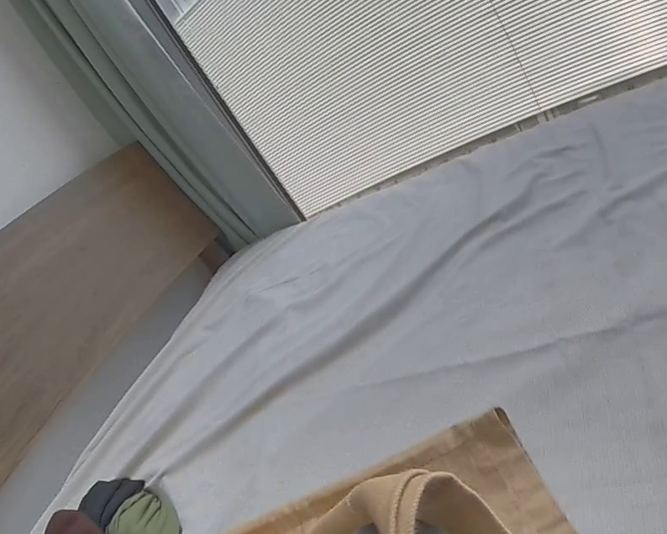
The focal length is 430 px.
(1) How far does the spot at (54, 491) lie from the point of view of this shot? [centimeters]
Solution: 81.1 cm
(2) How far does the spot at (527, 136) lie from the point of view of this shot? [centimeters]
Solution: 83.4 cm
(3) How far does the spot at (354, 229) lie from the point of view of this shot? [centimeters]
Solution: 95.5 cm
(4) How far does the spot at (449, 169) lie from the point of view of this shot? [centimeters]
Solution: 93.0 cm
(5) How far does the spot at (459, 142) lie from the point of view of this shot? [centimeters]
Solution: 106.2 cm
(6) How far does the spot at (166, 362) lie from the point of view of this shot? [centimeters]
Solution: 96.1 cm
